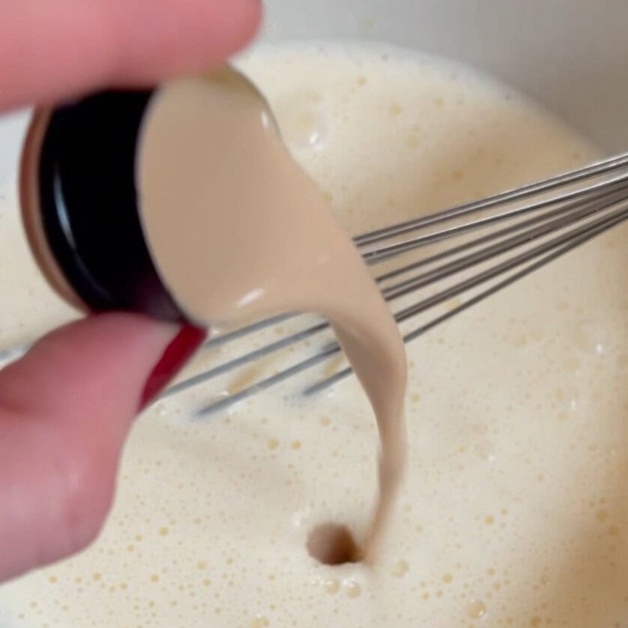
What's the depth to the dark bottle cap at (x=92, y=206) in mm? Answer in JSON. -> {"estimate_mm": 266}
